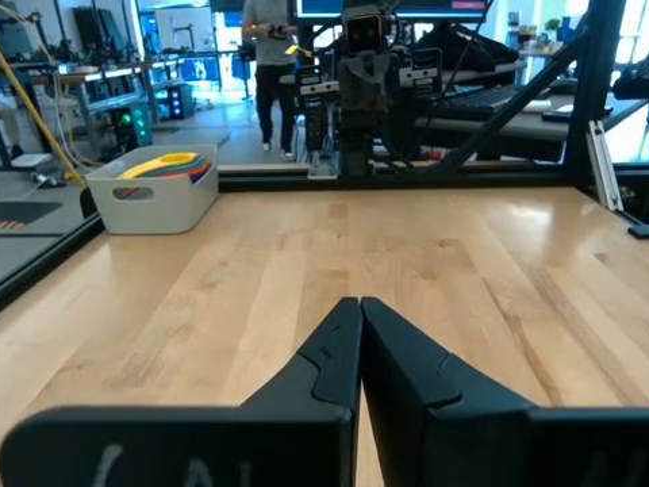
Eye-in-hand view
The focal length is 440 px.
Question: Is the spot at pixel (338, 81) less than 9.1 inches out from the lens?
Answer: Nope.

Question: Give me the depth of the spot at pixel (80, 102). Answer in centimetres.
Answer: It's roughly 372.9 centimetres from the lens.

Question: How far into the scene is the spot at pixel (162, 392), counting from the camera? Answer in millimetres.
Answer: That's 326 millimetres.

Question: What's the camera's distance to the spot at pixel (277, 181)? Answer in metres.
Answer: About 0.756 metres.

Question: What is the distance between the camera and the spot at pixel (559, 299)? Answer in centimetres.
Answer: The spot at pixel (559, 299) sits about 42.0 centimetres away.

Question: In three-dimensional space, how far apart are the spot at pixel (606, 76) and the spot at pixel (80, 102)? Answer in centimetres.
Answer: It's about 409.0 centimetres.

